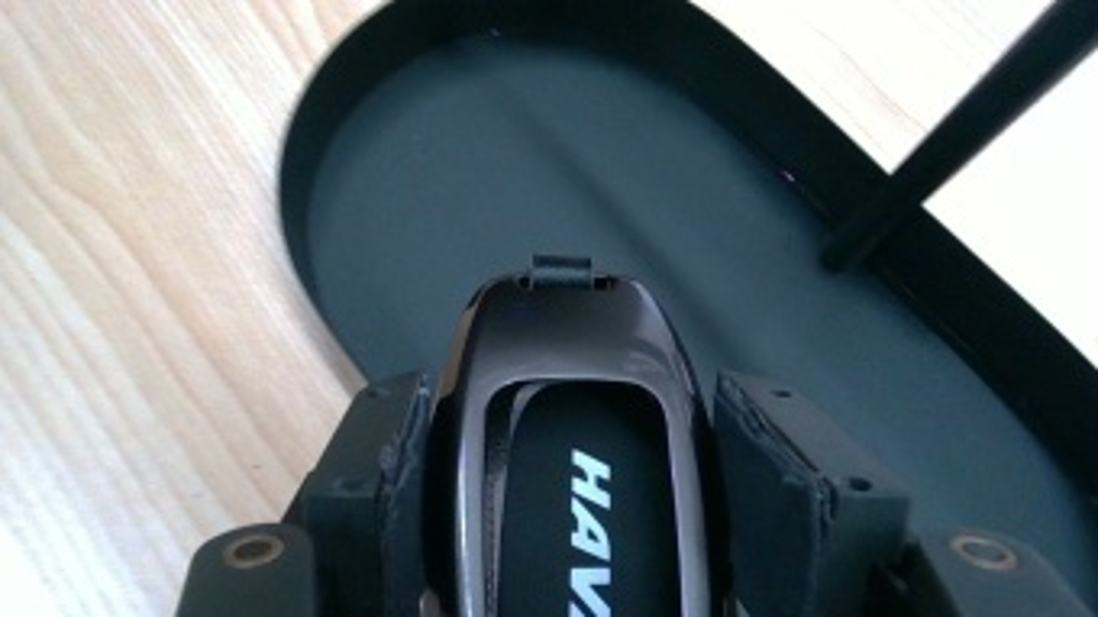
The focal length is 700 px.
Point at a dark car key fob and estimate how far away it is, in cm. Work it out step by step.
Position in the image: (582, 608)
Edges: (427, 516), (708, 516)
Apparent span = 708 - 427 = 281 px
Actual span ≈ 3.5 cm
Depth = focal length × actual span / apparent span = 700 × 3.5 / 281 = 8.7 cm
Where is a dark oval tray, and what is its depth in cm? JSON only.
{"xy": [515, 130], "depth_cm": 23.9}
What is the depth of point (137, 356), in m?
0.219
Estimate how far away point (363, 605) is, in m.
0.073
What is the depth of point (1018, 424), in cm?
21.1
